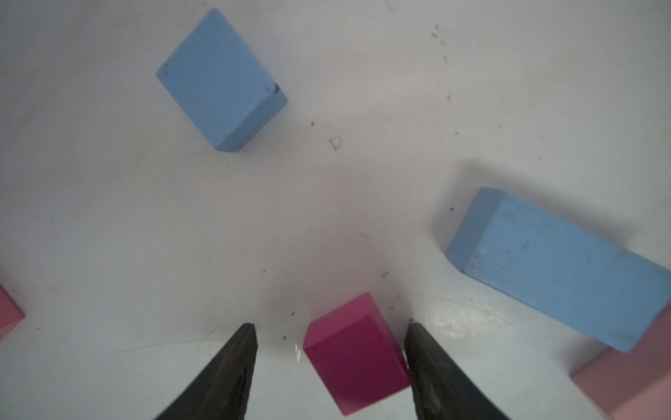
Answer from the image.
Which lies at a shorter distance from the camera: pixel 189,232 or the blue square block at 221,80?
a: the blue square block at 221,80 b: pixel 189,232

a

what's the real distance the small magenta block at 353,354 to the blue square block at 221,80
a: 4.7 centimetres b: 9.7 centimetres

b

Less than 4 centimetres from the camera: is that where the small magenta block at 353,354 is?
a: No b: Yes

a

